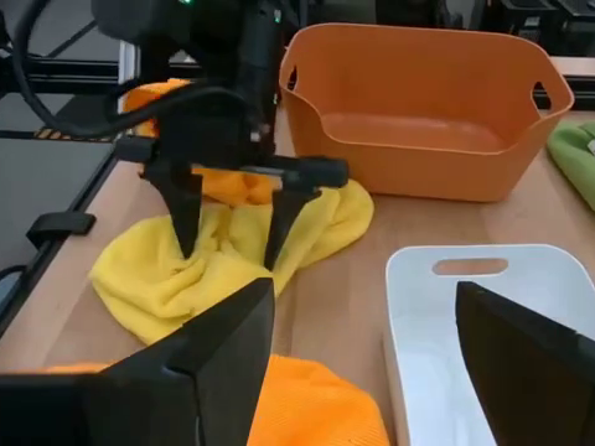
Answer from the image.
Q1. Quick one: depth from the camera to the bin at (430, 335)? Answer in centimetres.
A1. Roughly 30.9 cm from the viewpoint.

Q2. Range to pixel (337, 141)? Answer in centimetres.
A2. I'd say 37.4 cm.

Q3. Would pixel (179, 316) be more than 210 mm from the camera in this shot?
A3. Yes

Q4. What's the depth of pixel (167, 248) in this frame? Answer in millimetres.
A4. Approximately 338 mm.

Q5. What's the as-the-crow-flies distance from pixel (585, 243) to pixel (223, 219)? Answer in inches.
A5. It's about 13.7 in.

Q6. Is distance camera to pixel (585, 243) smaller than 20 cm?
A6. No

